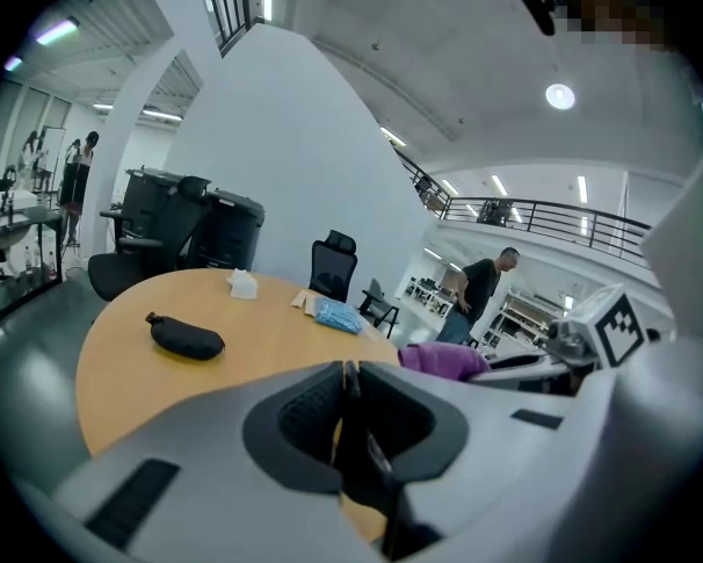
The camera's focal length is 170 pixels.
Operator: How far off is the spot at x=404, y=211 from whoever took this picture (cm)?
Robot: 256.7cm.
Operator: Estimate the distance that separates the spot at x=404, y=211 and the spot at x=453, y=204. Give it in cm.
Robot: 300.8cm.
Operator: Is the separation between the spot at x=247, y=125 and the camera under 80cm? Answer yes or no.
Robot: No.
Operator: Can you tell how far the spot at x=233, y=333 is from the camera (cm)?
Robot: 41.0cm.
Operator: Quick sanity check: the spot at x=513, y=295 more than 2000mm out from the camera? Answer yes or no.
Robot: Yes.
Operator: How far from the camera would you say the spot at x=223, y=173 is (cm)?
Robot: 150.7cm.
